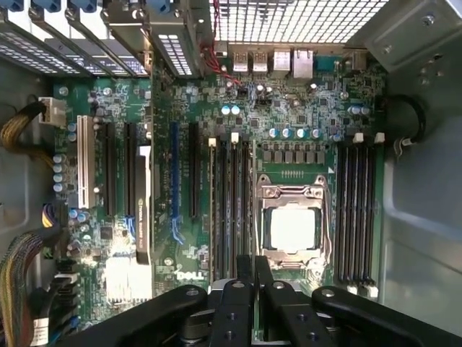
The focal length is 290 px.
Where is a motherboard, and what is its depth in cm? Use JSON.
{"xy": [182, 176], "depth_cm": 27.7}
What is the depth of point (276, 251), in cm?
27.7
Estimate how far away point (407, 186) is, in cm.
24.9
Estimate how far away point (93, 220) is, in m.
0.278
